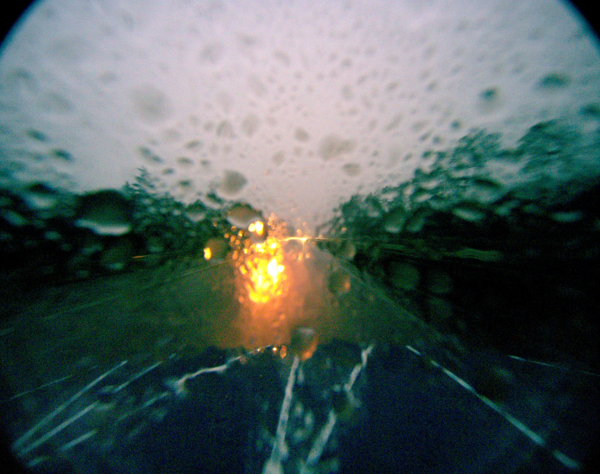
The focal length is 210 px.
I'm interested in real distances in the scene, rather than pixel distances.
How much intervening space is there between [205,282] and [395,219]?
64599mm

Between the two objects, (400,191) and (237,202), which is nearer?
(237,202)

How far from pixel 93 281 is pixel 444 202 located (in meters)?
52.6

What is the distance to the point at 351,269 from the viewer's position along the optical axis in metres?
10.4

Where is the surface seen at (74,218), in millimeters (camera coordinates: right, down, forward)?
(-21849, -2041, 20293)

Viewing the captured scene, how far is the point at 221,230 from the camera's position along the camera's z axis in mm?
53048

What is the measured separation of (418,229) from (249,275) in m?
53.8

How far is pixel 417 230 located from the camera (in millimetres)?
55375

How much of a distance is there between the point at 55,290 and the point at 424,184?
221ft

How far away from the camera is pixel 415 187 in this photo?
189 feet

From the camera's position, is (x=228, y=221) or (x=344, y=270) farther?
(x=228, y=221)

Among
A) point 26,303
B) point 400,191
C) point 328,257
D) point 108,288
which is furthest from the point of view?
point 400,191

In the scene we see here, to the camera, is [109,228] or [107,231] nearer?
[107,231]

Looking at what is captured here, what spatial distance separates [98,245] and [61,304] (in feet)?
65.1

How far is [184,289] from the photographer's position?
24.0 ft

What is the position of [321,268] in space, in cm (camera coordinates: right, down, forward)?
(105, 151, 1097)

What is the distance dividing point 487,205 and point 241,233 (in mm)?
49581

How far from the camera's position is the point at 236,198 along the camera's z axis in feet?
180

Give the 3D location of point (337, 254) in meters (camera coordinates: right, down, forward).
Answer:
(3.11, 1.27, 18.10)

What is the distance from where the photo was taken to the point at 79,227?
20.1 metres

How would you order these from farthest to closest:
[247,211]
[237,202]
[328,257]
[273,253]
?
[247,211]
[237,202]
[273,253]
[328,257]

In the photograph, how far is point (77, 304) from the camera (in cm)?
594

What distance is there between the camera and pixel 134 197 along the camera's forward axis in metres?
65.4
